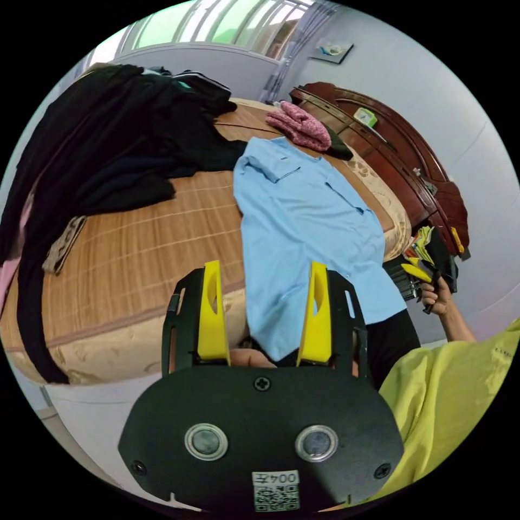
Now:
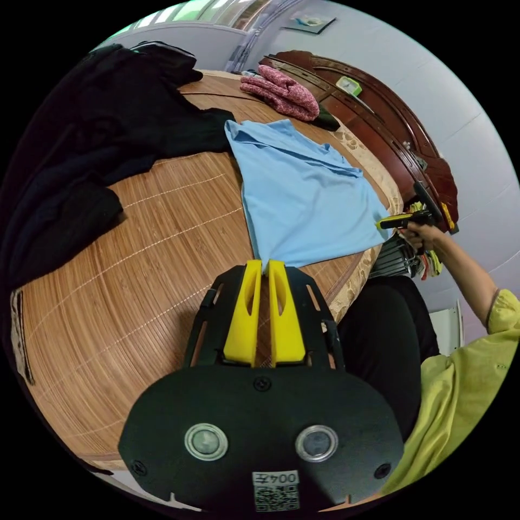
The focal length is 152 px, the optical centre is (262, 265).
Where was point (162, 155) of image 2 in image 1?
[201, 168]
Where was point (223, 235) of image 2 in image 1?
[227, 215]
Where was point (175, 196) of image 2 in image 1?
[205, 192]
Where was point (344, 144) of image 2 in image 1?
[355, 172]
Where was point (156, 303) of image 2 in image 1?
[181, 236]
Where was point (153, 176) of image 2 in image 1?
[194, 179]
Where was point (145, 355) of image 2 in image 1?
[165, 257]
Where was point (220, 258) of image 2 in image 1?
[222, 224]
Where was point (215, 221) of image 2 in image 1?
[224, 207]
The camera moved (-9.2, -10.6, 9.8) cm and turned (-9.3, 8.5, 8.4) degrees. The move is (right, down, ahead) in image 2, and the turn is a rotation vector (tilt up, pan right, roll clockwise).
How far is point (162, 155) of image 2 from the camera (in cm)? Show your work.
Same point in image 1: (201, 168)
Lens distortion: too large to triangulate
Estimated depth ≈ 17.5 cm
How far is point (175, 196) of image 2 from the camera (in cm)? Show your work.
Same point in image 1: (205, 192)
Lens distortion: too large to triangulate
Estimated depth ≈ 17.3 cm
